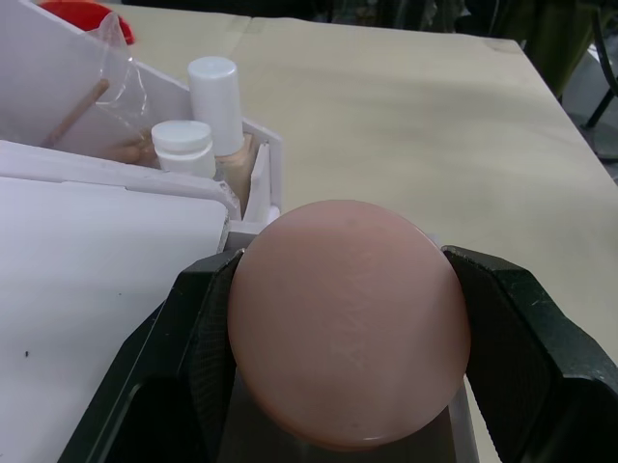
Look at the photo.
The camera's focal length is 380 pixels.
Question: camera to pixel (21, 218) longer than camera to pixel (266, 342)? Return a boolean.
Answer: True

Question: Give the depth of the pink sponge at (350, 323) relative to the camera. (Unit: centimeters) Just the number.
Answer: 7.4

Question: Can you tell how far pixel (387, 418) is from the camera in centimeters? Just the number.
Answer: 6.8

Question: If you stretched a string from pixel (419, 300) straight to pixel (266, 342), how long would it be in centimeters? Just the number.
Answer: 3.2

Question: Give me the depth of pixel (419, 300). (Unit: centimeters) Just the number.
Answer: 7.8

Question: Can you tell how far pixel (337, 207) is from the camera in centimeters? Just the number.
Answer: 8.8

Question: Depth to pixel (131, 274), please. (Unit: centimeters) Just the number.
Answer: 9.6

Question: Let me know the depth of pixel (293, 419). (Unit: centimeters) Just the number.
Answer: 6.7

